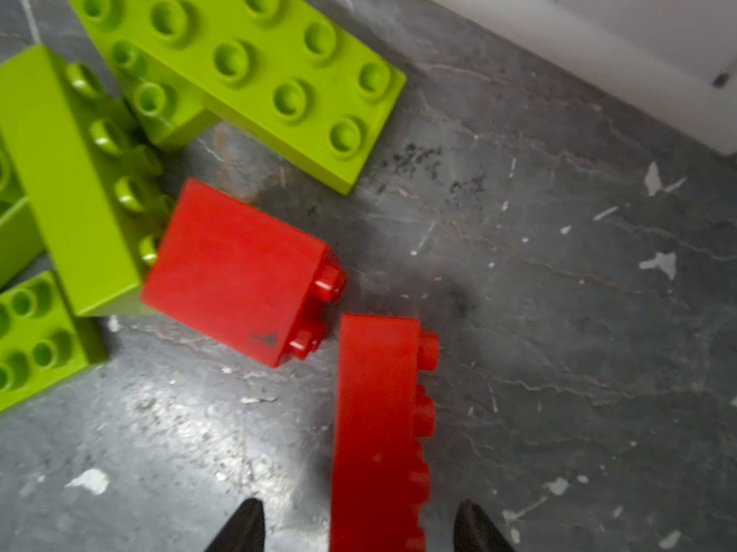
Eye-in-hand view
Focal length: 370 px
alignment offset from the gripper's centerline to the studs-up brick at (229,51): 32 millimetres left, 100 millimetres up
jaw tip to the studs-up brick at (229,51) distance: 115 millimetres
